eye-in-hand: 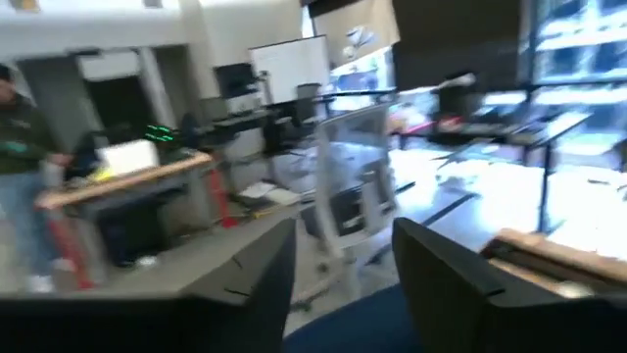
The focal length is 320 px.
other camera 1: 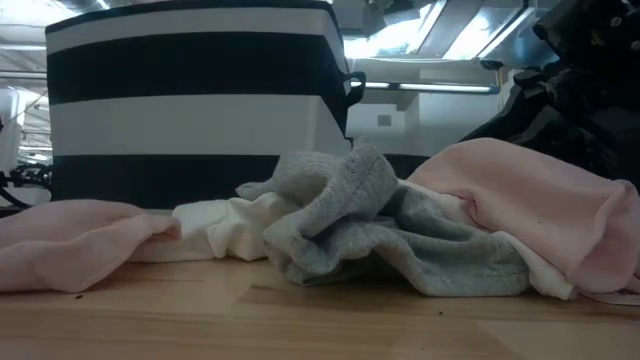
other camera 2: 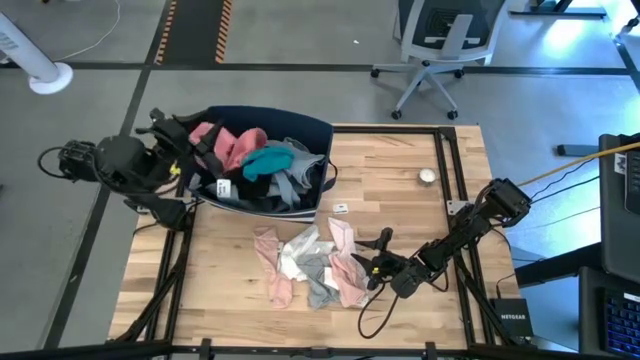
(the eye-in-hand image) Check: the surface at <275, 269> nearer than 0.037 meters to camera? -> No
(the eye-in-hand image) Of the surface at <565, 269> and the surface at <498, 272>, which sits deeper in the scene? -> As for the surface at <565, 269> and the surface at <498, 272>, the farther away is the surface at <565, 269>.
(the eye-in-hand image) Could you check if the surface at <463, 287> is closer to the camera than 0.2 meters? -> Yes
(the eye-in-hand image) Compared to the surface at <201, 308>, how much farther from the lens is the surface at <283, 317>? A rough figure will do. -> Behind the surface at <201, 308>, at a greater camera distance, sits the surface at <283, 317>, by 0.04 meters.
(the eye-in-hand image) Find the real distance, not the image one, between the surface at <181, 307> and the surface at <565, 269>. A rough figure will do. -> The vector from the surface at <181, 307> to the surface at <565, 269> has a length of 0.99 meters.
